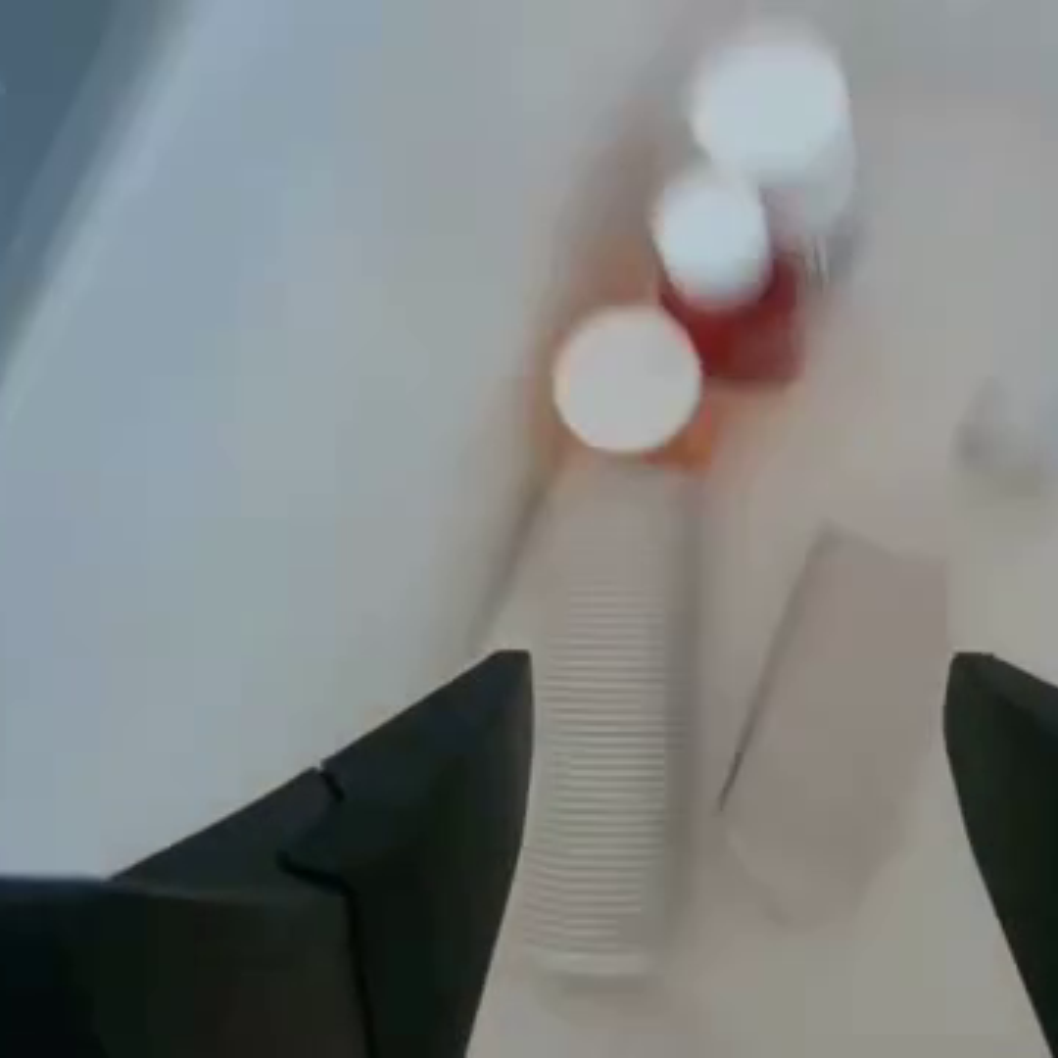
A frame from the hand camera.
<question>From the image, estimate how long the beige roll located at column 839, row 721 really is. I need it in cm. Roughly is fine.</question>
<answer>~13 cm</answer>
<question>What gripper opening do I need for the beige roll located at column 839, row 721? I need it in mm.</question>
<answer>~57 mm</answer>
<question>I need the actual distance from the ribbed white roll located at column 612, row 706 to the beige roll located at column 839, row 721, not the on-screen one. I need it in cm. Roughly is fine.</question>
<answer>~8 cm</answer>
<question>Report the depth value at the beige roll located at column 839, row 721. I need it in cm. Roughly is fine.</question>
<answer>~32 cm</answer>
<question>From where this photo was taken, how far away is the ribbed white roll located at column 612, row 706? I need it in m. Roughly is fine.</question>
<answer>~0.31 m</answer>
